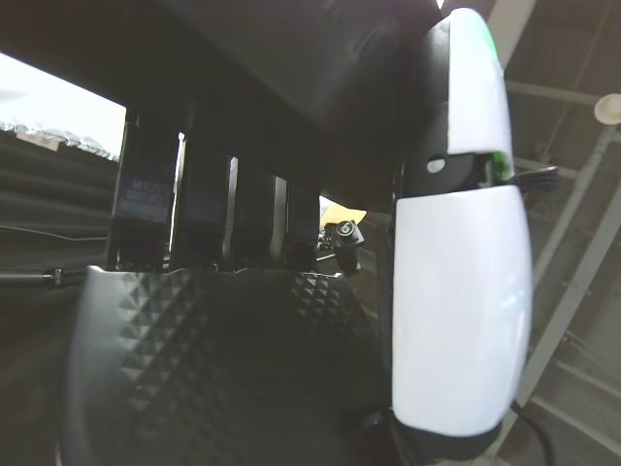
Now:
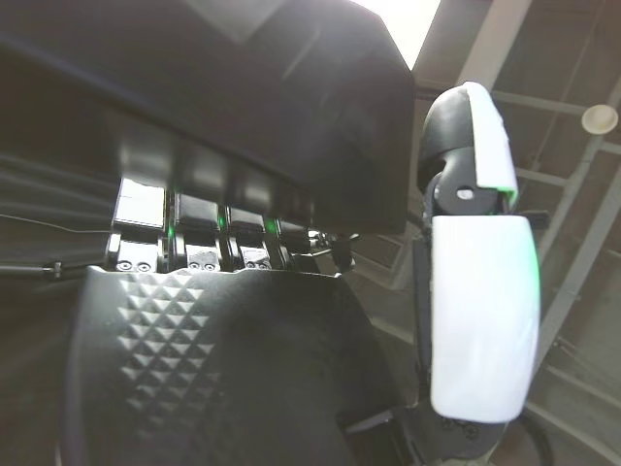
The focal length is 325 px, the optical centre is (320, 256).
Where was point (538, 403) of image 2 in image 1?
[545, 398]
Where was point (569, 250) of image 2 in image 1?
[579, 244]
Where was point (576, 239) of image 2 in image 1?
[587, 232]
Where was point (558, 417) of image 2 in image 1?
[566, 413]
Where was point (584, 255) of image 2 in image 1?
[595, 249]
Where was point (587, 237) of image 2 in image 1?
[598, 230]
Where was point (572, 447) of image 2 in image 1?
[581, 442]
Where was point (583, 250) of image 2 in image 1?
[594, 244]
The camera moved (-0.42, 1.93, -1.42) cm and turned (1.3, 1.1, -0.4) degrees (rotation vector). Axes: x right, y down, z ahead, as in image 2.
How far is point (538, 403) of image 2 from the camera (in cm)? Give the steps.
Same point in image 1: (545, 398)
Lens distortion: small
With the camera's turn undone = (545, 398) rotated by (-1.3, -1.1, 0.4) degrees = (537, 407)
Parallax in y = 407 - 403 = 4 px, too small to triangulate
Depth ≈ 221.8 cm
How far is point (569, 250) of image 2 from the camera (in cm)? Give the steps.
Same point in image 1: (579, 244)
Lens distortion: too large to triangulate
Depth ≈ 205.1 cm
